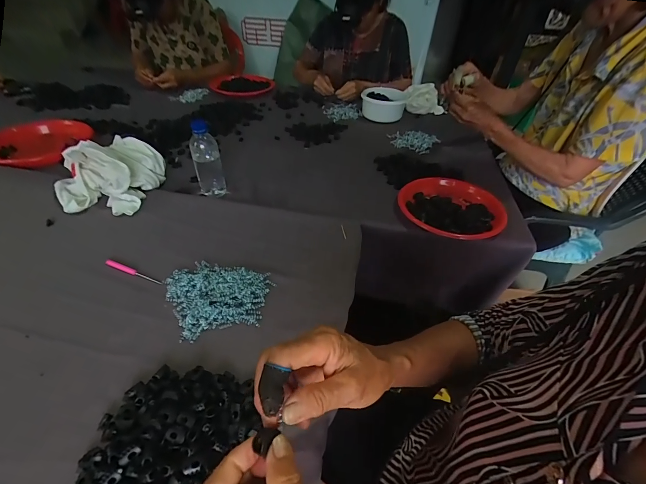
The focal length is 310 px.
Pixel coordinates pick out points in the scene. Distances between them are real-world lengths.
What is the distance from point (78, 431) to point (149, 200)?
47.5cm

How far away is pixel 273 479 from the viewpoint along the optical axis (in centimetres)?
19.8

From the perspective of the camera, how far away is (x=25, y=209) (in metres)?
0.67

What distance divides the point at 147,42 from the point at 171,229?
1463 mm

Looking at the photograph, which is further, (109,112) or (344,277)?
(109,112)

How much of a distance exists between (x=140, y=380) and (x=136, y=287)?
6.86 inches

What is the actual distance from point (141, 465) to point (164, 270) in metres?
0.32

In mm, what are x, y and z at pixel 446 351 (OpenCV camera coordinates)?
(132, 117, 334)

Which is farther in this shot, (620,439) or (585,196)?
(585,196)

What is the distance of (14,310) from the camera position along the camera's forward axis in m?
0.48

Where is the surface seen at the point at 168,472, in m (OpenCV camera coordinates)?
(-0.155, 0.232, 0.314)

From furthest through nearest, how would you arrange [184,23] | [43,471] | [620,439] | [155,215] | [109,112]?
1. [184,23]
2. [109,112]
3. [155,215]
4. [43,471]
5. [620,439]

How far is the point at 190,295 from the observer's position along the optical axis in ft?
1.66

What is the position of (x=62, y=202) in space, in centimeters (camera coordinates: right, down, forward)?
(-56.3, -8.5, 67.8)

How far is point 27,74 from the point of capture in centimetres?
124.8

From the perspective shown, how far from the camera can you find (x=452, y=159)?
901 millimetres

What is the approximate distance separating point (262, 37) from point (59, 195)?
6.834 feet

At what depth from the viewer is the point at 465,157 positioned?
3.010 ft

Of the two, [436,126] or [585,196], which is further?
[436,126]

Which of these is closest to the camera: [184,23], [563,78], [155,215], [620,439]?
[620,439]

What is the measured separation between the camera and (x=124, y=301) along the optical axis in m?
0.50

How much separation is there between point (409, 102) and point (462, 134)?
0.729 ft

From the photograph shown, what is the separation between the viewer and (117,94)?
4.275ft
